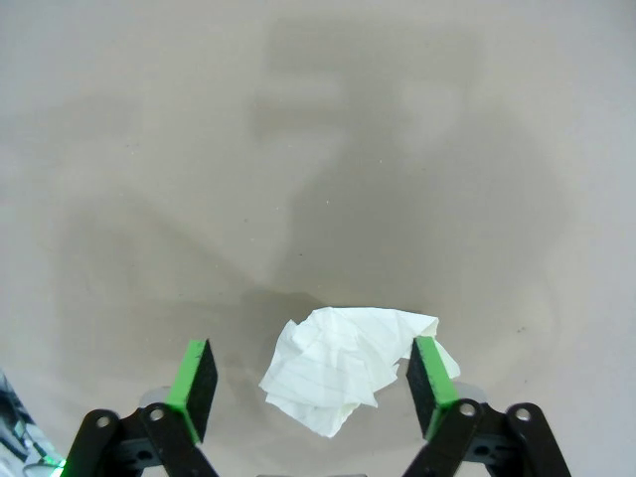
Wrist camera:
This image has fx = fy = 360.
Question: Tell me the distance from the camera to the crumpled paper ball. Round it. Answer in a sentence.
Answer: The camera sees the crumpled paper ball at a depth of 5 inches.

Question: Find the tabletop and give the pixel.
Answer: [318, 149]

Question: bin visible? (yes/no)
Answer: no

Question: By how much does the camera's distance to the surface at [97, 336] exceed its distance to the surface at [103, 79]? Round it. Answer in a sentence.
Answer: The extra depth of the surface at [97, 336] over the surface at [103, 79] is 2 inches.

